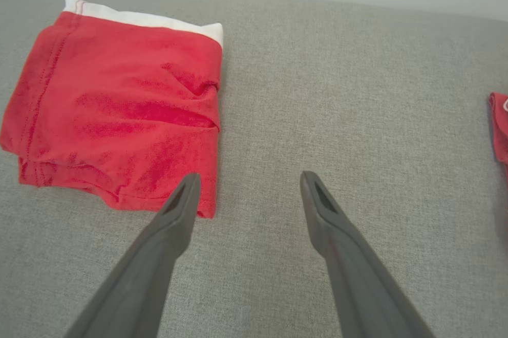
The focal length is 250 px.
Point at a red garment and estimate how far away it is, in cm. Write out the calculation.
Location: (111, 124)
Edge pixels: (15, 89), (219, 125)
Span in pixels = sqrt((219 - 15)**2 + (125 - 89)**2) = 207 px
True span ~ 16.0 cm
Depth = focal length * true span / span in pixels = 250 * 16.0 / 207 = 19.3 cm
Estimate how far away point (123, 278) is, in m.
0.065
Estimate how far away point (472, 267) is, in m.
0.187
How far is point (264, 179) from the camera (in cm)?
21.5
